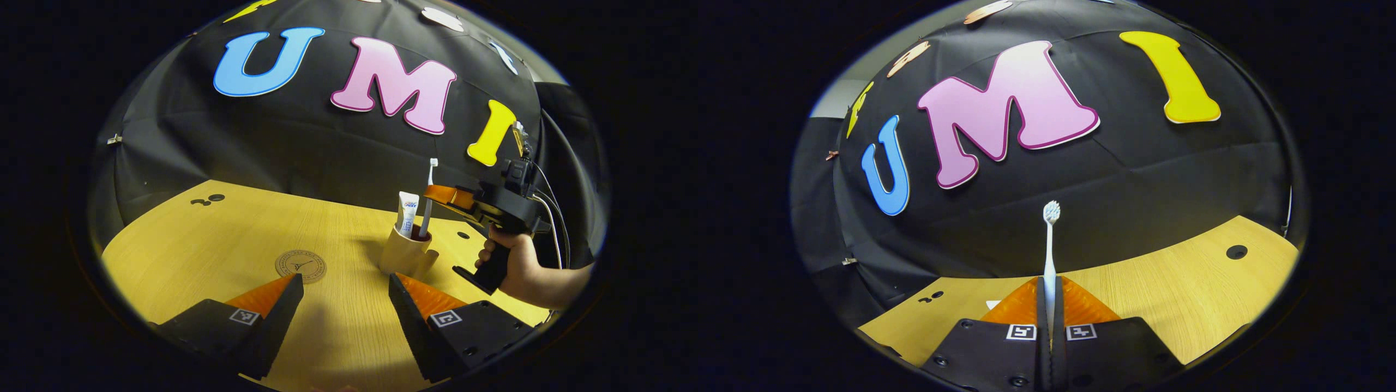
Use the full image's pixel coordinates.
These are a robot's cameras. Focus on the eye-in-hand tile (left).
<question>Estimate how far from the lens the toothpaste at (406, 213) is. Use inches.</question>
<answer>Along the camera's viewing axis, the toothpaste at (406, 213) is 11.6 in out.</answer>
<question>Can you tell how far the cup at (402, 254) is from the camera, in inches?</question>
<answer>The cup at (402, 254) is at a depth of 10.8 in.</answer>
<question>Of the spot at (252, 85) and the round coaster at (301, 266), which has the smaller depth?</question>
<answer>In the depth comparison of the spot at (252, 85) and the round coaster at (301, 266), the closer one is the round coaster at (301, 266).</answer>
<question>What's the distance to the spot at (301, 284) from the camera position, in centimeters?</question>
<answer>From where the picture was taken, the spot at (301, 284) is about 13.8 cm away.</answer>
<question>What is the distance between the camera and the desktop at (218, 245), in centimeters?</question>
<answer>Looking through the camera, the desktop at (218, 245) is about 25.1 cm away.</answer>
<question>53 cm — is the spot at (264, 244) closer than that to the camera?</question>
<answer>yep</answer>
